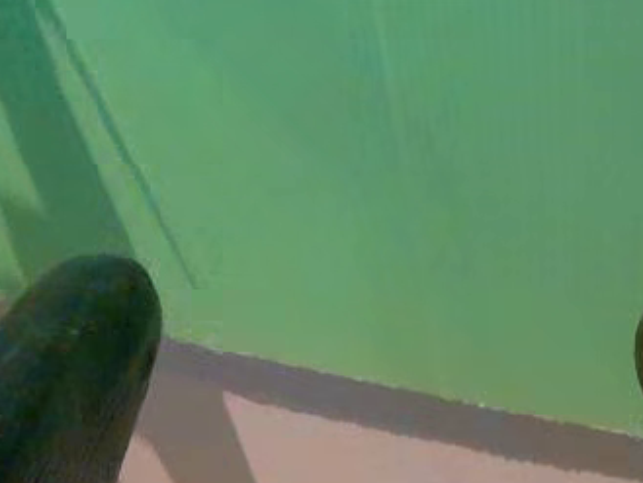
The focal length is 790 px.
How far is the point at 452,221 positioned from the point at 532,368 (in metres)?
0.061

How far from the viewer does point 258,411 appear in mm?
394

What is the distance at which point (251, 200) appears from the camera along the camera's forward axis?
0.261 meters

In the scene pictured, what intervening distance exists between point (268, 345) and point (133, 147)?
96mm

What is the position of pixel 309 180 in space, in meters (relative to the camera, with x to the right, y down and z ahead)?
(-0.003, -0.019, 0.242)

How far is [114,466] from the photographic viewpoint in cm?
8.5

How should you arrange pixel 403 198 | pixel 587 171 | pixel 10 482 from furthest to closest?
pixel 403 198 > pixel 587 171 > pixel 10 482

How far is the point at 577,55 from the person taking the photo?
178 mm

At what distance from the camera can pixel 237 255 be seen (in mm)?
285

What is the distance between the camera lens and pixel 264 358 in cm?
35.2

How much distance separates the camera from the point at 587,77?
180mm

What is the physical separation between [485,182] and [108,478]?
15.1 centimetres

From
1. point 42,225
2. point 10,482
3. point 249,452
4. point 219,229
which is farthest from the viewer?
point 249,452

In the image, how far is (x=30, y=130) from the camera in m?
0.291

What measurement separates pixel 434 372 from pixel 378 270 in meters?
0.048

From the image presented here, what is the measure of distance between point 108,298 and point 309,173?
15.8 cm

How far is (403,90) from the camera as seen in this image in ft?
0.674

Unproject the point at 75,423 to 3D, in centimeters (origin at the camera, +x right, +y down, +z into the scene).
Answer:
(-2.2, 1.7, 7.2)

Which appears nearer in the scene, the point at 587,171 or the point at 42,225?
the point at 587,171

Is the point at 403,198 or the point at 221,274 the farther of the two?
the point at 221,274

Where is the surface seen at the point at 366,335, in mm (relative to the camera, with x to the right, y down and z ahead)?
(16, 34, 282)

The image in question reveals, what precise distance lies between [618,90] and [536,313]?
0.080 m

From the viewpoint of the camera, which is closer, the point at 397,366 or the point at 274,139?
the point at 274,139
